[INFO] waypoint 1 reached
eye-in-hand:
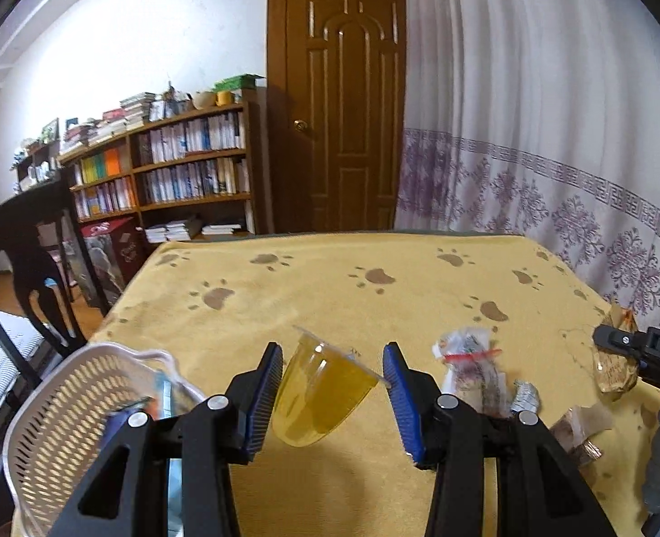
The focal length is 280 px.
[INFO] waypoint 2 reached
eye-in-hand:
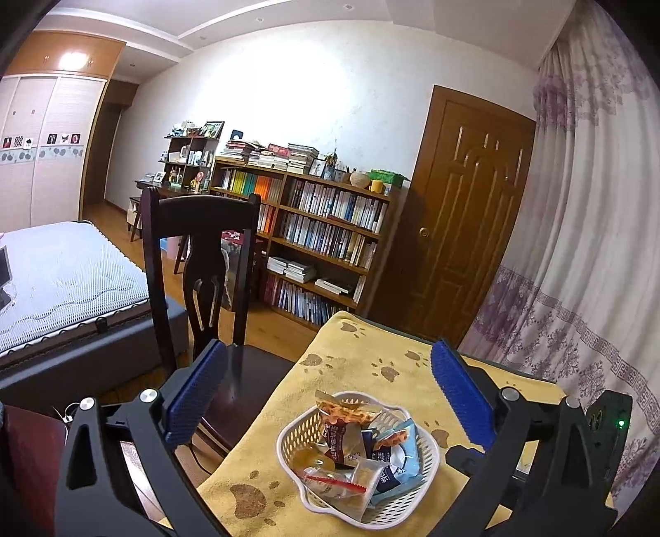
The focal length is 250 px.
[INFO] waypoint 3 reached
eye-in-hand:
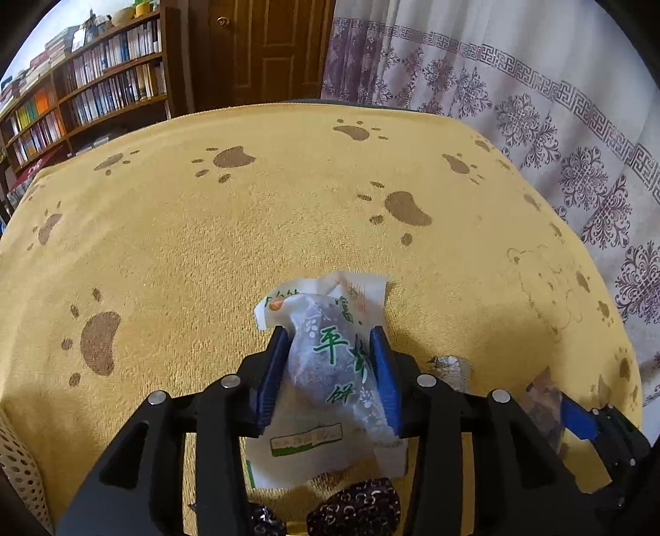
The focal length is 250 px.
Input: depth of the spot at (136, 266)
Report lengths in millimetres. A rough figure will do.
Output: 138 mm from the camera.
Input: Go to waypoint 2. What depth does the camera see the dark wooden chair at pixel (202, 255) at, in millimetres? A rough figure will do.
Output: Around 643 mm.
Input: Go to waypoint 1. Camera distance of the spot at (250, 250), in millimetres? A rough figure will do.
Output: I'd say 451 mm.
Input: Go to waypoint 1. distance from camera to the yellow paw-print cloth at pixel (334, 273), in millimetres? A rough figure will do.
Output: Approximately 399 mm.
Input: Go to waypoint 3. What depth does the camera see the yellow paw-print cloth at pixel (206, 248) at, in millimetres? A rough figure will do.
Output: Estimated at 154 mm.
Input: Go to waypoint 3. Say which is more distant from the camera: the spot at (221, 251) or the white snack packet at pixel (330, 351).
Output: My answer is the spot at (221, 251).
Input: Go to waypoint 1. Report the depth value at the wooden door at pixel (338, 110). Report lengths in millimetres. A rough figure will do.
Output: It's 1468 mm away.
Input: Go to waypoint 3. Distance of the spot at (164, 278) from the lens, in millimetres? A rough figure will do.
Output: Estimated at 137 mm.
